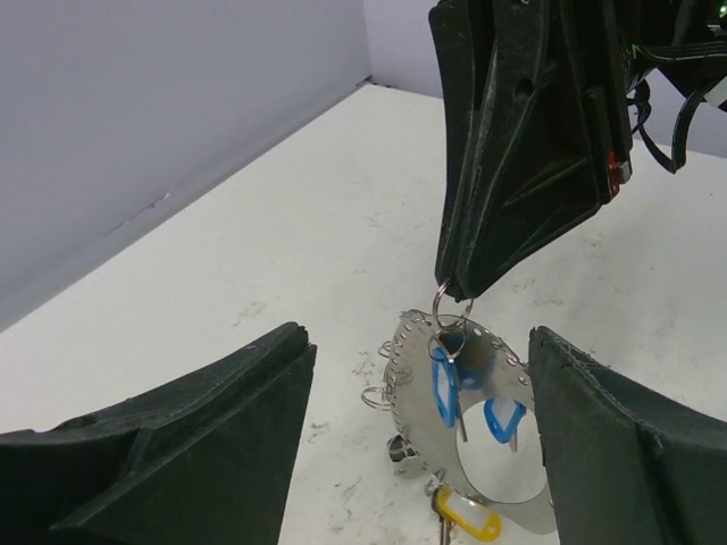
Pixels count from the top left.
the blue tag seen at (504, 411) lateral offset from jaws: Right: 1.4 inches
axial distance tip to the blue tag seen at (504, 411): 0.2 inches
